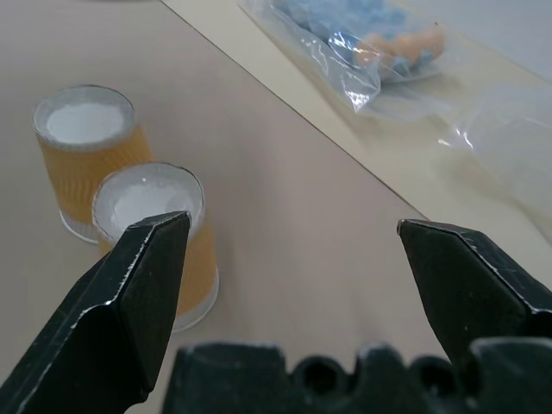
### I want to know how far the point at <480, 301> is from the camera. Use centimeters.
About 6.7 centimeters.

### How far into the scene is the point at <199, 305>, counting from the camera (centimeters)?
It's about 20.5 centimeters away.

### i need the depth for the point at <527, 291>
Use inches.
It's 2.4 inches away.

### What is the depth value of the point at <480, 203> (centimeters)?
Close to 32.3 centimeters.

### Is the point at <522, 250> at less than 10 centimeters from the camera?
no

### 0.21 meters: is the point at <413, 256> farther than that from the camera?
no

